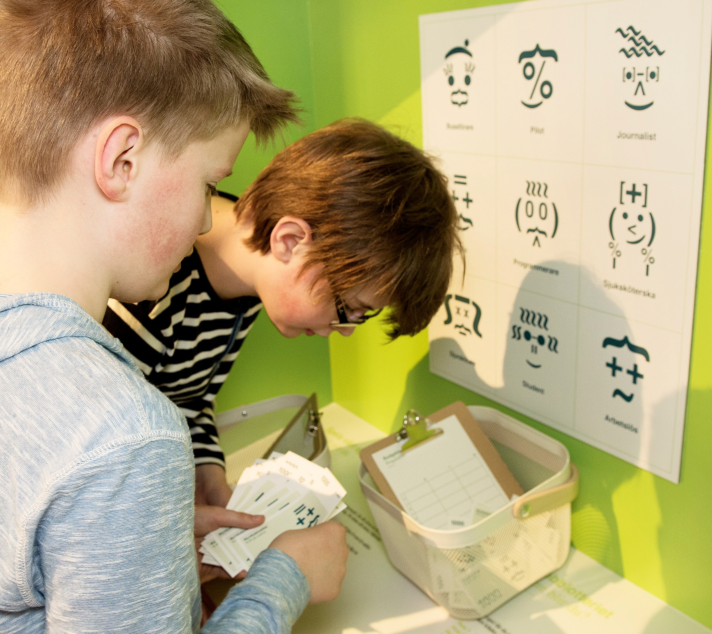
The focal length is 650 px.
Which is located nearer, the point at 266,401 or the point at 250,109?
the point at 250,109

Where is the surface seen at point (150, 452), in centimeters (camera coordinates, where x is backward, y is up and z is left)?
(-44, -9, 14)

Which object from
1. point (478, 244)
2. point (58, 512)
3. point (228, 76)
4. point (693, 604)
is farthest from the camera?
point (478, 244)

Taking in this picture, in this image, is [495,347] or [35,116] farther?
[495,347]

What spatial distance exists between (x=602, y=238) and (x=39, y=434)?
0.68 meters

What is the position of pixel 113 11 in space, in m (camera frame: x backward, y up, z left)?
(-0.48, 0.23, 0.18)

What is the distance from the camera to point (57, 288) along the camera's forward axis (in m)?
0.48

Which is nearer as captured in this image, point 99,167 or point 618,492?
point 99,167

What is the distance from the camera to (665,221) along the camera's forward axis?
74cm

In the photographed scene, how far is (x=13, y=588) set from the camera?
17.6 inches

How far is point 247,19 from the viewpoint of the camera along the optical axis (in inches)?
46.3

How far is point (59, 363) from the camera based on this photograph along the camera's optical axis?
1.42ft

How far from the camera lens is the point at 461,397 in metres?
1.15

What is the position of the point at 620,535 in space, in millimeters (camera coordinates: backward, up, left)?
(-917, -307, -372)

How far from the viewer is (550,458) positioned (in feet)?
3.18

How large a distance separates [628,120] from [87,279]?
2.00 feet

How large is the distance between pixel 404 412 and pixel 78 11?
3.15 ft

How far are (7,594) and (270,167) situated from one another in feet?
2.03

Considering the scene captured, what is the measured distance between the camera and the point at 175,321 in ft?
3.10

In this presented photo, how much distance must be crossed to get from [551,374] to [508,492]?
205mm

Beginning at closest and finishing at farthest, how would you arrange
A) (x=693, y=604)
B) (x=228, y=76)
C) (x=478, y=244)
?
(x=228, y=76), (x=693, y=604), (x=478, y=244)

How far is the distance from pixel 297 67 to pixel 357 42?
0.16 m

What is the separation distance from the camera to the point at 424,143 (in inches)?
42.0
